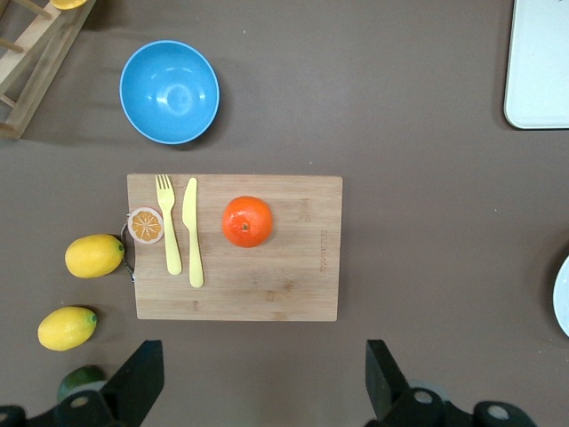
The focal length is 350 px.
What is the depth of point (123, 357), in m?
0.586
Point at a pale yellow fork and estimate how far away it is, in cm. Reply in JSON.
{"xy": [164, 190], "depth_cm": 52.0}
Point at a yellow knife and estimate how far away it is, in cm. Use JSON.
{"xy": [190, 197], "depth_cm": 52.6}
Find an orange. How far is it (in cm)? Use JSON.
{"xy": [247, 217], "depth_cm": 47.8}
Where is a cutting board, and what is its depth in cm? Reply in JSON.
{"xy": [283, 279], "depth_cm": 55.2}
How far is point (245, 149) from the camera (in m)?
0.529
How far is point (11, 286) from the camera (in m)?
0.563
